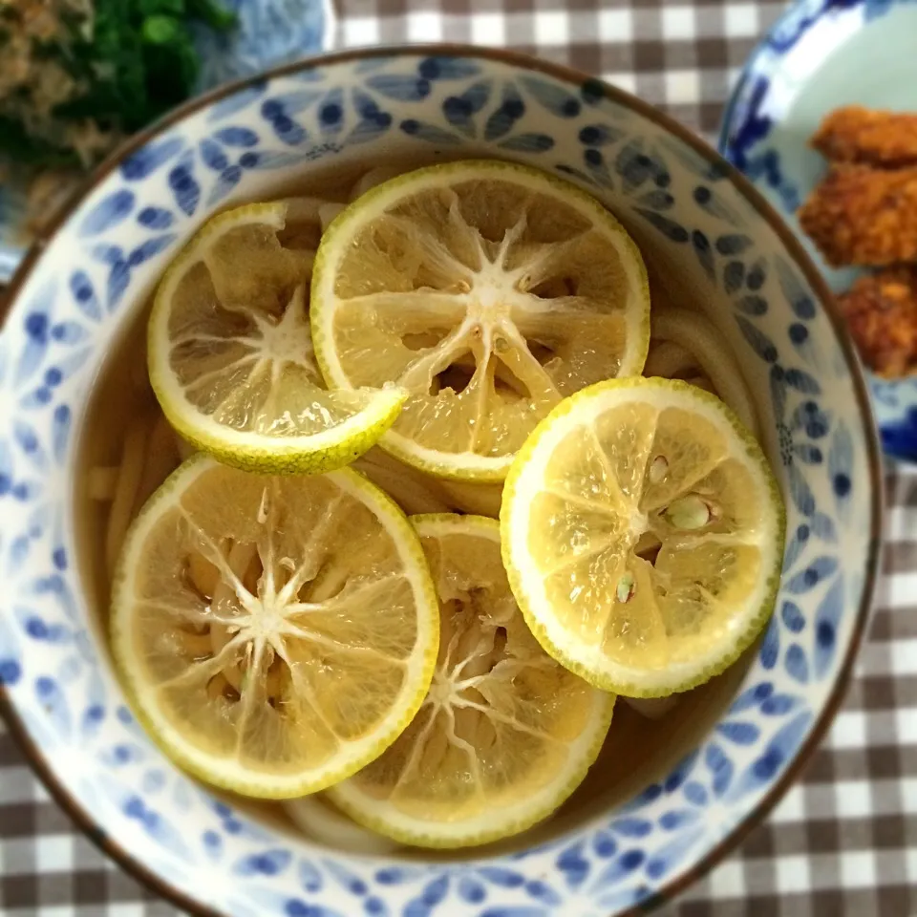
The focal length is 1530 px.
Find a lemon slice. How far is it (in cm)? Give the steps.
Location: (274, 625)
Endpoints: (182, 464), (354, 768)
Apparent size = sqrt((354 - 182)**2 + (768 - 464)**2) = 349 px
Actual size ~ 5.9 cm
Distance from the camera = focal length * actual size / apparent size = 1530 * 5.9 / 349 = 25.9 cm
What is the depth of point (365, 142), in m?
0.248
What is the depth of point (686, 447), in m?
0.252
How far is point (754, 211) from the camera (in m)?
0.227
